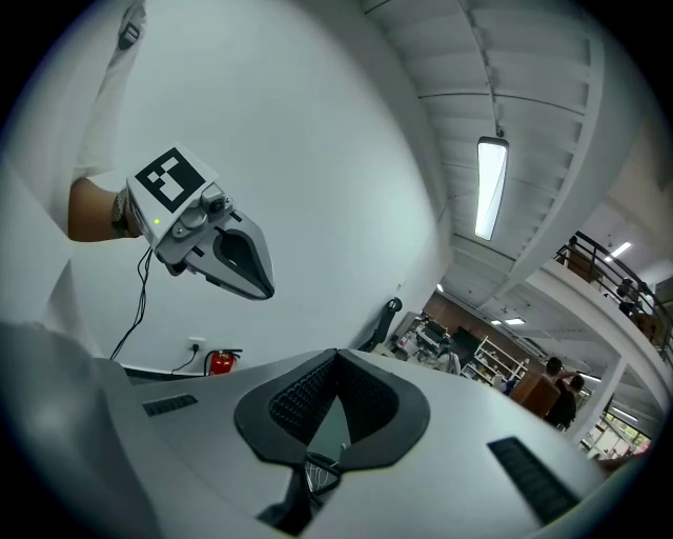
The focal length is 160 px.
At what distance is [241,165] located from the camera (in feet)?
1.603

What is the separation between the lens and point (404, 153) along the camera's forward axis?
91.8 cm

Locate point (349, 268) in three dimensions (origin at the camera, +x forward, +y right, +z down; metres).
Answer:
(1.129, 0.079, -0.011)

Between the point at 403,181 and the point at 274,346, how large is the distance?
153.2cm

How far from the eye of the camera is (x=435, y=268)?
7.999 ft

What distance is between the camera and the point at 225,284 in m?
0.149

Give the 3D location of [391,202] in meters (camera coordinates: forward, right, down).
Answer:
(1.071, 0.385, -0.493)

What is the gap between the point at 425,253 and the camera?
1.851 metres

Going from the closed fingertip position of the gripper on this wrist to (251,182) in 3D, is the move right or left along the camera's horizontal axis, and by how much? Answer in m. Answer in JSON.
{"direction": "left", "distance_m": 0.340}

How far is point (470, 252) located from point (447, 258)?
0.547m

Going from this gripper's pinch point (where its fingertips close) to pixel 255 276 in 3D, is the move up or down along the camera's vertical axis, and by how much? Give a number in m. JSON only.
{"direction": "up", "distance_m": 0.046}

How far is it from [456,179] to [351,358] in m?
1.997

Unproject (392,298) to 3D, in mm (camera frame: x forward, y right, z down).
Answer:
(1842, 651, 336)

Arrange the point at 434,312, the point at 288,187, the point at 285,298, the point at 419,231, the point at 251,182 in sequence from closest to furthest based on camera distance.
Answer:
the point at 251,182
the point at 288,187
the point at 285,298
the point at 419,231
the point at 434,312

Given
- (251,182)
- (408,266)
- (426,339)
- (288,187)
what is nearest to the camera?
(251,182)

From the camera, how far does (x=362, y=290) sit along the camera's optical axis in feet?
4.445

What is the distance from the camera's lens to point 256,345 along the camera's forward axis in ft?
3.051

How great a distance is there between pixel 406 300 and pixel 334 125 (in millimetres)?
2186

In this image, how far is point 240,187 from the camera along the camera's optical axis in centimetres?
52.7

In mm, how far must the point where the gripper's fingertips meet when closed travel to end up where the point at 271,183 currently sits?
695

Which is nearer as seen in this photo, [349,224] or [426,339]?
[349,224]

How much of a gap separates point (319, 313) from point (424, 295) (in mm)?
2312

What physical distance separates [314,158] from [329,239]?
43.3 centimetres

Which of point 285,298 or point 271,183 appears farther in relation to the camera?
point 285,298

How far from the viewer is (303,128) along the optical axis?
54.1 cm

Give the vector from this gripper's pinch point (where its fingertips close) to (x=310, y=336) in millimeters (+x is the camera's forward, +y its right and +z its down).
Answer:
(1122, -220, 482)

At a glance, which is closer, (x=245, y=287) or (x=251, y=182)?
(x=245, y=287)
